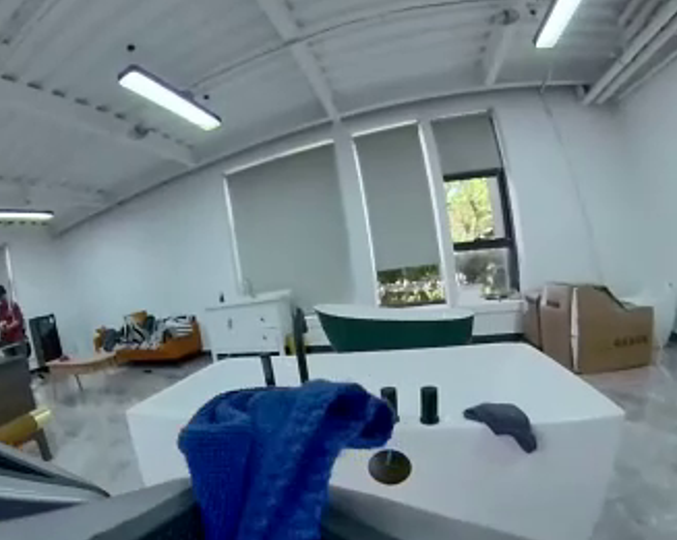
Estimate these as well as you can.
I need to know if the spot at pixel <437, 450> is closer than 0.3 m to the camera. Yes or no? No
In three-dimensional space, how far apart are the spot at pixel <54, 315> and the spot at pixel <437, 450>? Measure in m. 6.38
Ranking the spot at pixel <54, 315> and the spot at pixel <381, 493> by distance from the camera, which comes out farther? spot at pixel <54, 315>
